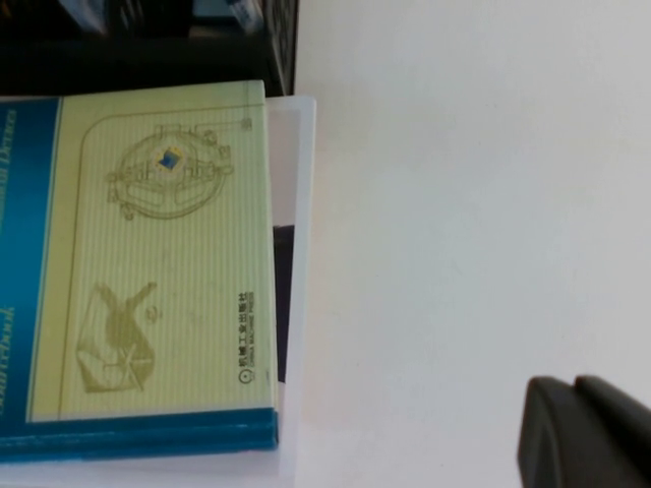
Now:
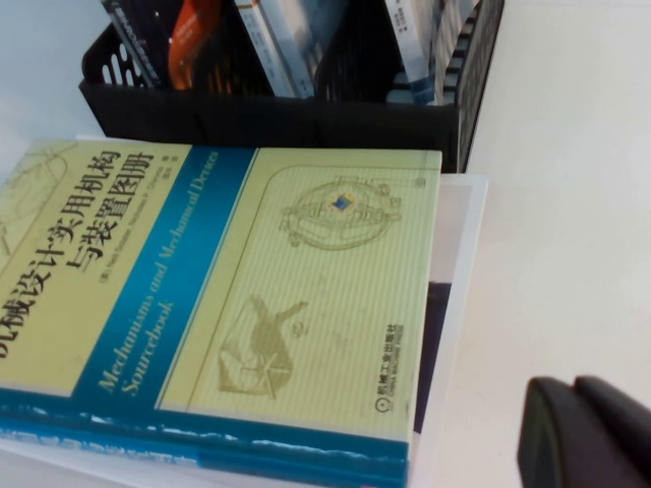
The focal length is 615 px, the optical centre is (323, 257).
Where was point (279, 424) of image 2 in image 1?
[152, 414]
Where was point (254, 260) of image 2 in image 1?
[89, 243]
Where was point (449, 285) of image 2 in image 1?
[292, 227]
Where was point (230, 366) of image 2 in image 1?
[91, 366]
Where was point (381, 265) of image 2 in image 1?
[222, 229]
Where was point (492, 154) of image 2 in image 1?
[319, 46]
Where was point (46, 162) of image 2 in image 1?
out of view
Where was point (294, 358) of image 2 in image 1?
[154, 345]
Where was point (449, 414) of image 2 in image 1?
[310, 337]
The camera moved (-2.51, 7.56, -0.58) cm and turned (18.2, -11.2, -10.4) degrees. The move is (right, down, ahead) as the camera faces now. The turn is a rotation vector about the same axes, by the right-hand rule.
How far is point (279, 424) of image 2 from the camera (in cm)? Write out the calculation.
Match in image 1: (152, 414)
Lens distortion: small
Corrected for the turn = (152, 414) rotated by (-18.2, 11.2, 10.4) degrees = (216, 608)
Parallax in y = 608 − 424 = 184 px
Pixels from centre = 608 − 257 = 351 px
Depth = (focal length × move down − pixels from centre × move ahead) / parallax = (615 × 7.56 − 351 × (-0.58)) / 184 = (4649.4 − (-203.58)) / 184 = 4852.98 / 184 = 26.4 cm
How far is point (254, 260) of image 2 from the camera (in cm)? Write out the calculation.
Match in image 1: (89, 243)
Lens distortion: small
Corrected for the turn = (89, 243) rotated by (-18.2, 11.2, 10.4) degrees = (202, 407)
Parallax in y = 407 − 260 = 147 px
Pixels from centre = 407 − 257 = 150 px
Depth = (focal length × move down − pixels from centre × move ahead) / parallax = (615 × 7.56 − 150 × (-0.58)) / 147 = (4649.4 − (-87)) / 147 = 4736.4 / 147 = 32.2 cm
